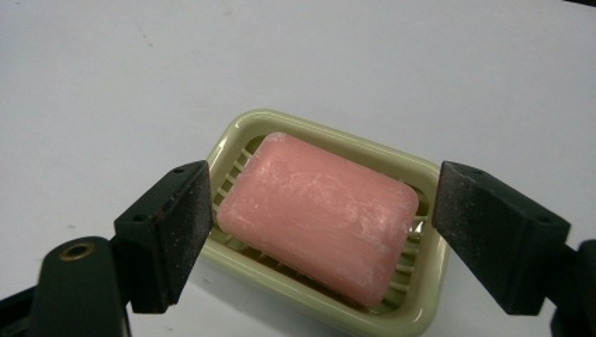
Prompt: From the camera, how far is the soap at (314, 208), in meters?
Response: Looks like 0.128 meters.

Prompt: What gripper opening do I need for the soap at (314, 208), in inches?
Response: 2.1 inches

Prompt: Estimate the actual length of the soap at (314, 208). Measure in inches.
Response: I'd guess 3.0 inches.

